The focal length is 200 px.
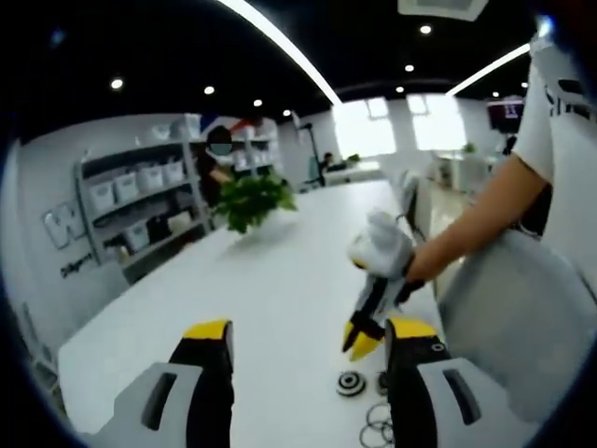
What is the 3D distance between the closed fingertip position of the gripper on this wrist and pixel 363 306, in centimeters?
18.4

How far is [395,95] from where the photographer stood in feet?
12.622

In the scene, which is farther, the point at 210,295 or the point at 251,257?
the point at 251,257

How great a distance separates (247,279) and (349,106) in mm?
5250

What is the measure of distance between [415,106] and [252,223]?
5.231 m

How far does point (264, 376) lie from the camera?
0.852ft

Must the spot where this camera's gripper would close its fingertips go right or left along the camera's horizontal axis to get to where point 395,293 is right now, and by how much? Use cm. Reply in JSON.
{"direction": "right", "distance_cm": 11.0}

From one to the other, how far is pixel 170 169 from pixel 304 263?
2169 mm

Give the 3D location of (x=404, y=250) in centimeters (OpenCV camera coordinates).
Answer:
(12.5, 2.6, 22.6)

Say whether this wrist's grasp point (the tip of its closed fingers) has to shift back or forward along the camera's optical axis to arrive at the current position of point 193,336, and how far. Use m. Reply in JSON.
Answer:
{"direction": "back", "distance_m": 0.034}

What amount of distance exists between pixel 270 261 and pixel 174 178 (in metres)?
2.035

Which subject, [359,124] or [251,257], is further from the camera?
[359,124]

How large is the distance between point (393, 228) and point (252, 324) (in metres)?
0.349

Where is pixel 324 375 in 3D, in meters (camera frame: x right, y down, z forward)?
(0.030, 0.224, 0.246)

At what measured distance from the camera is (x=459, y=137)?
3501 mm

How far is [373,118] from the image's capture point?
4265mm

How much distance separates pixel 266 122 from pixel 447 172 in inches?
166.50

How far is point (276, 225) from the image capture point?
42.31 inches

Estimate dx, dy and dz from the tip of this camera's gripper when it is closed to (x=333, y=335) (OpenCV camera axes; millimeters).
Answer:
(49, 133, 208)

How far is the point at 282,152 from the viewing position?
16.650 ft

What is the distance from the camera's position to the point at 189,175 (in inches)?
84.14

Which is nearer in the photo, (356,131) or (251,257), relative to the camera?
(251,257)

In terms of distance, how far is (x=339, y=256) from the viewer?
604 mm

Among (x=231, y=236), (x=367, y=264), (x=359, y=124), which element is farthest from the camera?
(x=359, y=124)

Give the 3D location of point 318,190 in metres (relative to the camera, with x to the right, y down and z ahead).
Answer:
(0.135, -0.372, 1.868)

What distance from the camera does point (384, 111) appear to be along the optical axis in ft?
13.474

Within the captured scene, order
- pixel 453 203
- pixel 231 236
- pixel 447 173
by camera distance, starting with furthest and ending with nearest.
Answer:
1. pixel 447 173
2. pixel 453 203
3. pixel 231 236
